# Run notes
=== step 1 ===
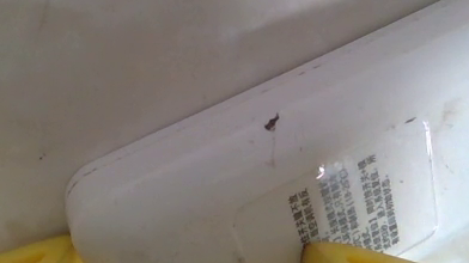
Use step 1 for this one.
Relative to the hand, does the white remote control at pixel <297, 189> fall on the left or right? right
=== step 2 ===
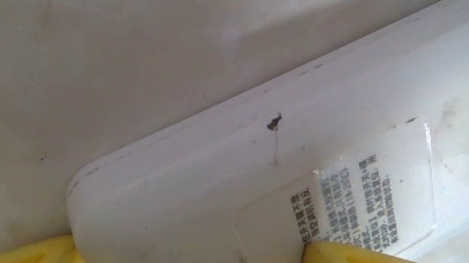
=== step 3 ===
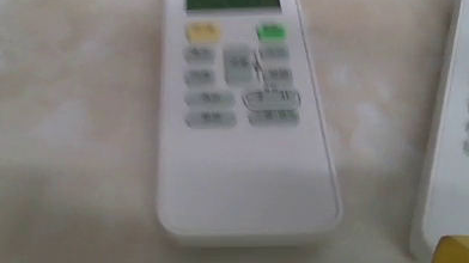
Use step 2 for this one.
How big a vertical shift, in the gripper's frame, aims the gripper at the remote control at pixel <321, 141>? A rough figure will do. up: 3 cm
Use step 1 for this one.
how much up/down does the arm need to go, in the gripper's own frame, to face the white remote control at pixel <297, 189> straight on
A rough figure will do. up: 2 cm
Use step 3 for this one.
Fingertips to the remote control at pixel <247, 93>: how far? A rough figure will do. about 8 cm
